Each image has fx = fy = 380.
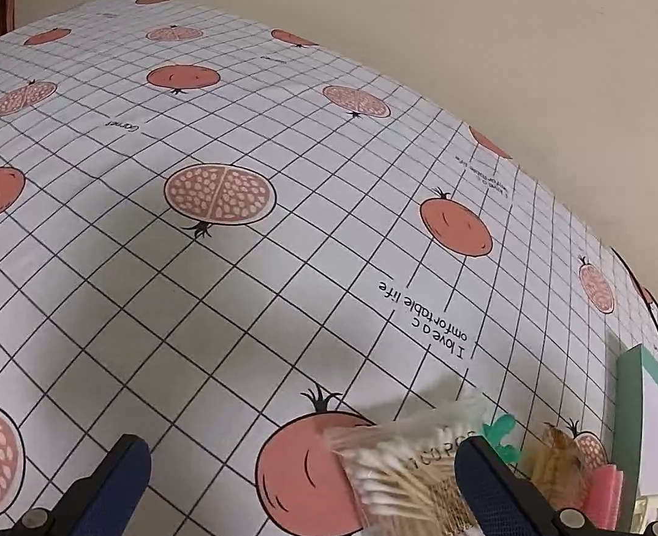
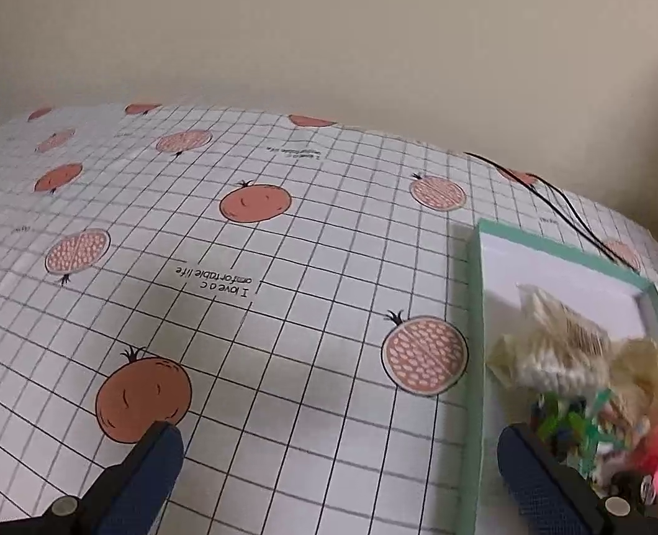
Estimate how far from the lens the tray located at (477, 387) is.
22.6 centimetres
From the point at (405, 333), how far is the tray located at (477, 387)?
6.9 centimetres
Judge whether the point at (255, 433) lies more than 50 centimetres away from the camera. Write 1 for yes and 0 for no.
0
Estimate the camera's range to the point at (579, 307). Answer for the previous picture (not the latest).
30.0 centimetres
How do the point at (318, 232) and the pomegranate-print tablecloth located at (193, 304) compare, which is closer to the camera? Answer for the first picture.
The pomegranate-print tablecloth located at (193, 304)
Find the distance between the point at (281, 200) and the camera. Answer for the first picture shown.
24.7 centimetres
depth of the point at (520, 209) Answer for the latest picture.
41.4 centimetres
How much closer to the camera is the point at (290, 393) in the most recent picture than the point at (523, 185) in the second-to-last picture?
16.3 centimetres
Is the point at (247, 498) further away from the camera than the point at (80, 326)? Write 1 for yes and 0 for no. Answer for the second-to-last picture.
0
